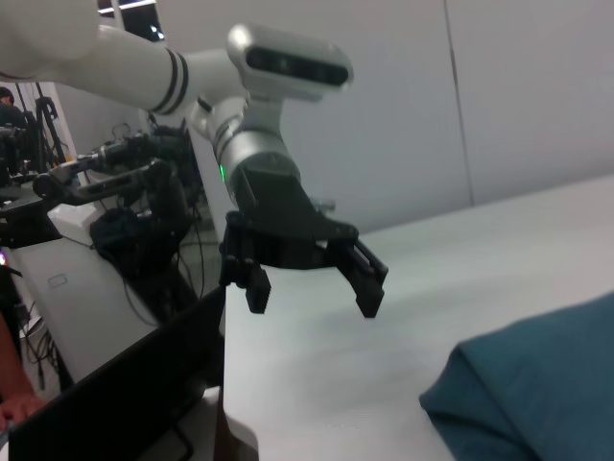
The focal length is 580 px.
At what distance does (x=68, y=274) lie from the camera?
168.9 cm

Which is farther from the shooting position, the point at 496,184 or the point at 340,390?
the point at 496,184

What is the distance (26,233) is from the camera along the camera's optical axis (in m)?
1.647

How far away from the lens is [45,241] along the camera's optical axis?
166.3cm

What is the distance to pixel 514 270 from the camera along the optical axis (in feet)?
1.908

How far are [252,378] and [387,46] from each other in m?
0.550

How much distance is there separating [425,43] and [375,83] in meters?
0.089

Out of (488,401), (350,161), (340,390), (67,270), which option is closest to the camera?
(488,401)

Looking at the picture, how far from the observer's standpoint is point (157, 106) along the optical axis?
52.1cm

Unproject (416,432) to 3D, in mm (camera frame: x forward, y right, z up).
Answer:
(359, 64, -123)

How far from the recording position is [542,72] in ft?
2.822

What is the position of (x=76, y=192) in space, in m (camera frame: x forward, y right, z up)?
(1.571, -0.634, 0.107)

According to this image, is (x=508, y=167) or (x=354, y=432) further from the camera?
(x=508, y=167)

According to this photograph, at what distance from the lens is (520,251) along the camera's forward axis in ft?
2.078

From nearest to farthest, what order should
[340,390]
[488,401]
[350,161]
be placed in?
1. [488,401]
2. [340,390]
3. [350,161]

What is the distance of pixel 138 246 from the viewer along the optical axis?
1.736m

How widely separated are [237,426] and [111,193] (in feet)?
4.293

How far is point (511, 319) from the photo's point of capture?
1.583ft

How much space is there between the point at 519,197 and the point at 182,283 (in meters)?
1.256

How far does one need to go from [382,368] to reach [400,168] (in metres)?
0.487

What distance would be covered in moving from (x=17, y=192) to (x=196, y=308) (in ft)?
4.221

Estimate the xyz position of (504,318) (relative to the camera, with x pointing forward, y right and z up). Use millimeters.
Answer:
(486, 159, -71)

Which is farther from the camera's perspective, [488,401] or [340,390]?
[340,390]
